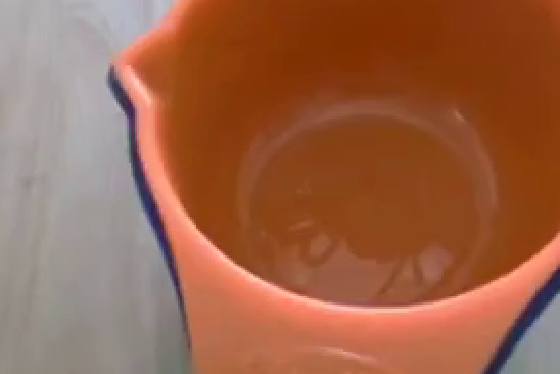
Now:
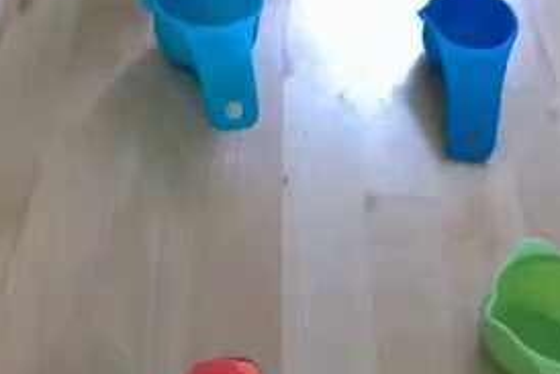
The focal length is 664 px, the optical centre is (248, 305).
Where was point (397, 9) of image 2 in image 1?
out of view
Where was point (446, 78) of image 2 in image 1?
out of view
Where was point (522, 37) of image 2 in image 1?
out of view
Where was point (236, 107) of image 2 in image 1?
out of view
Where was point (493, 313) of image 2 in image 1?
out of view
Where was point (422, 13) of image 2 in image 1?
out of view
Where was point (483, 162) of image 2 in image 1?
out of view
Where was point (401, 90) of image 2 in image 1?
out of view
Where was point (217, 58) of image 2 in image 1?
out of view
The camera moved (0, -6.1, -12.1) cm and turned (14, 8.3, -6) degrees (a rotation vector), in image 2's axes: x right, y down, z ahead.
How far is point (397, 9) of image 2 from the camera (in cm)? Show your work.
Match in image 1: out of view, so can't triangulate
Estimated depth ≈ 47.8 cm
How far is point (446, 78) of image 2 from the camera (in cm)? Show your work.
Match in image 1: out of view, so can't triangulate
Estimated depth ≈ 40.5 cm
